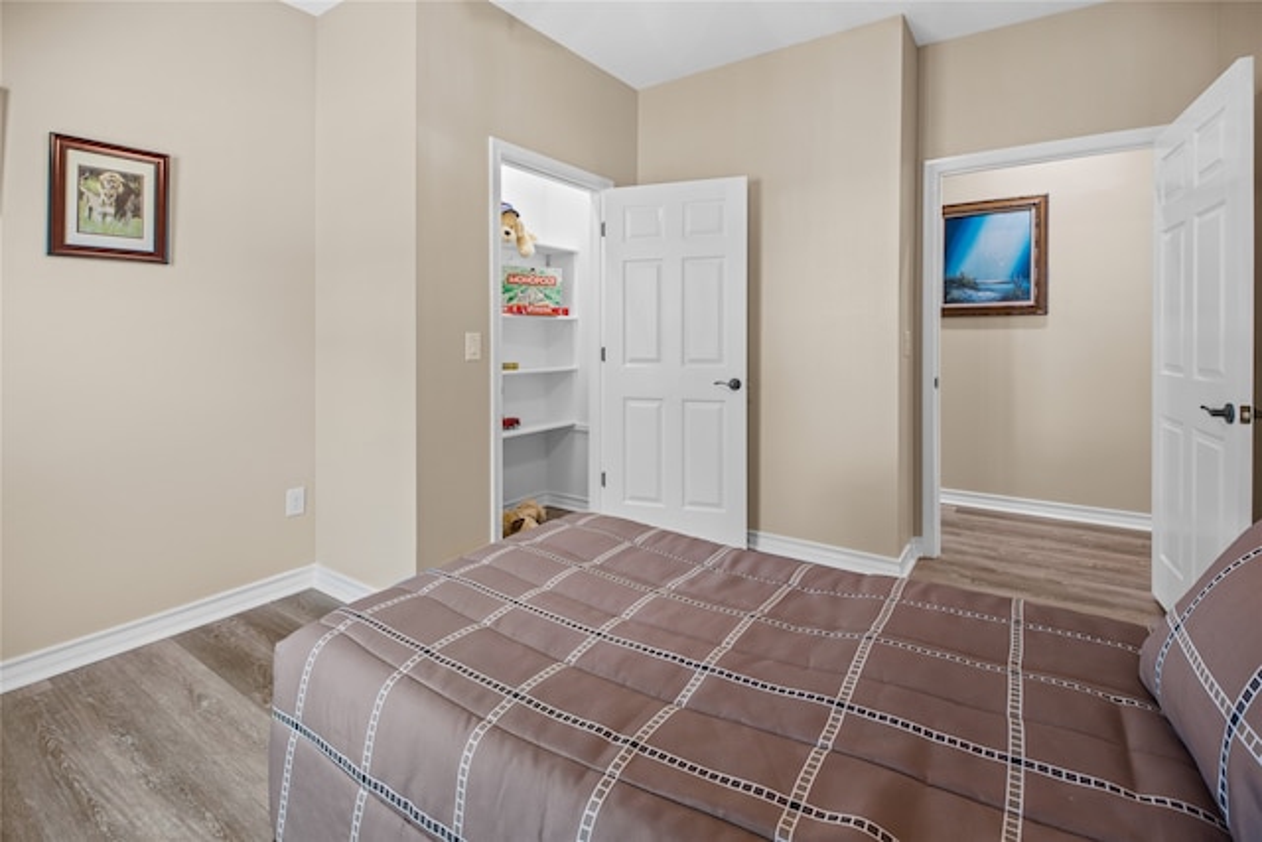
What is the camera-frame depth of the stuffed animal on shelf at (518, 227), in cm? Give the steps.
Opposite edges: (500, 203), (532, 255)
True size across the line of sight ~ 37.4 cm
Size in pixels = sqrt((532 - 500)**2 + (255 - 203)**2) = 61 px
Focal length ~ 640 px
Depth = focal length * true size / size in pixels = 640 * 37.4 / 61 = 392.4 cm
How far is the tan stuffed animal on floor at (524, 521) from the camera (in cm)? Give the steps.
Opposite edges: (502, 524), (546, 509)
True size across the line of sight ~ 28.1 cm
Size in pixels = sqrt((546 - 502)**2 + (524 - 509)**2) = 46 px
Depth = focal length * true size / size in pixels = 640 * 28.1 / 46 = 391.0 cm
